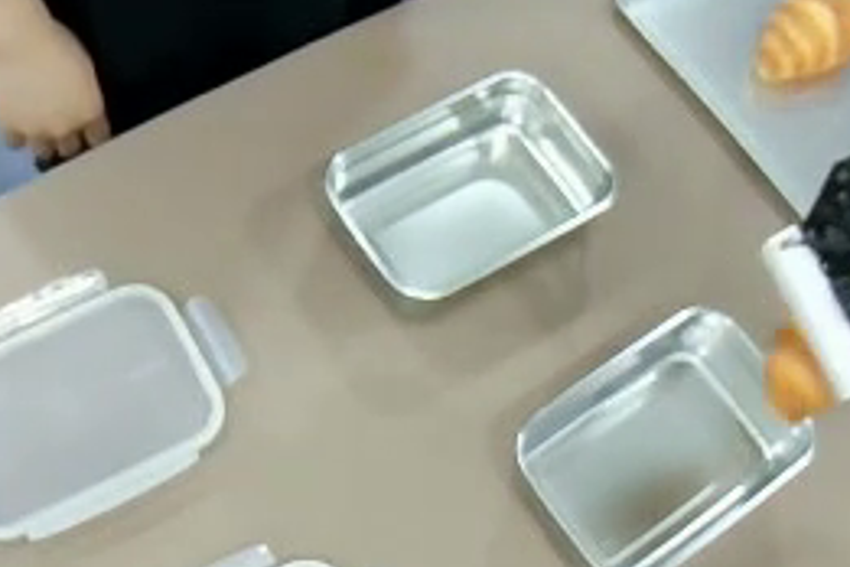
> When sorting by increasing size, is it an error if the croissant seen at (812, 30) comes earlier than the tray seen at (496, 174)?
No.
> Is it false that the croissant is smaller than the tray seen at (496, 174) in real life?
No.
